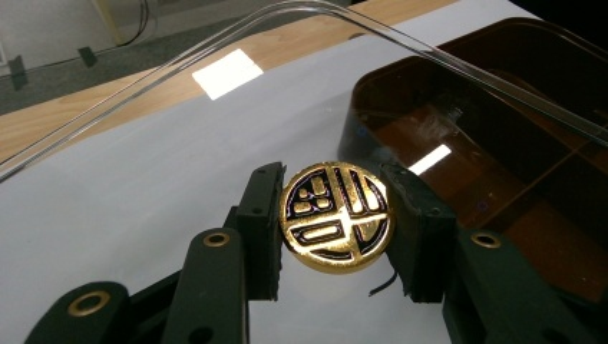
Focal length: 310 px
The distance between the lens and the round gold medallion at (334, 227) is 9 cm.
Judging by eye, the spot at (319, 308) is 20 cm from the camera.
The spot at (419, 164) has a depth from the camera of 27 cm.
The spot at (588, 116) is at a depth of 30 cm.
The range from the camera to the spot at (582, 60) is 29 cm.
The photo places the spot at (109, 32) at a depth of 140 cm.
The depth at the spot at (58, 270) is 20 cm.
